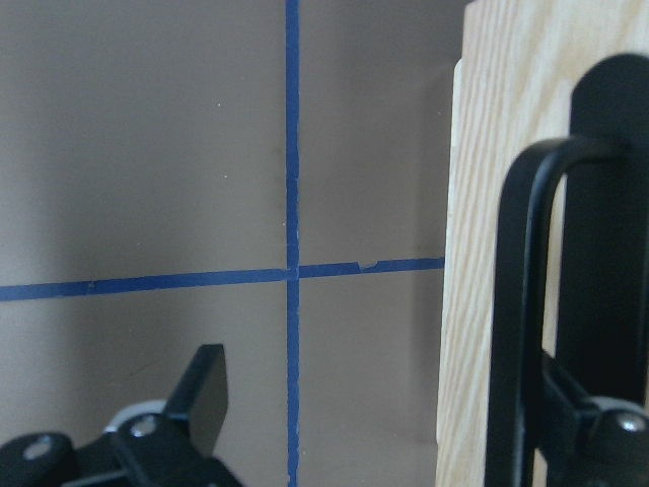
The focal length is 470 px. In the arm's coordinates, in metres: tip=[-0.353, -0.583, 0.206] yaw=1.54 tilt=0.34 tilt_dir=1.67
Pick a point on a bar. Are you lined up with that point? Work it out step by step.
Bar: at (517, 304)
Spot straight below the gripper: (262, 252)
Gap right in the image ≈ 0.024 m
Gap up in the image ≈ 0.028 m (measured parallel to the ground, though from here the point appears below the landing spot)
Image right, in the arm's axes = (cos(yaw), sin(yaw)) = (cos(1.54), sin(1.54)) = (0.031, 1.000)
Image up, in the arm's axes = (-sin(yaw), cos(yaw)) = (-1.000, 0.031)
Move = gap right × image right + gap up × image up = 0.024 × (0.031, 1.000) + 0.028 × (-1.000, 0.031) = (-0.027, 0.025) m
Goal = tip + move = (-0.353, -0.583) + (-0.027, 0.025) = (-0.380, -0.558) m
Distance to move = √((-0.027)² + 0.025²) = 0.037 m
Lined up (within 0.02 m)? 0.037 ≥ 0.02, so no
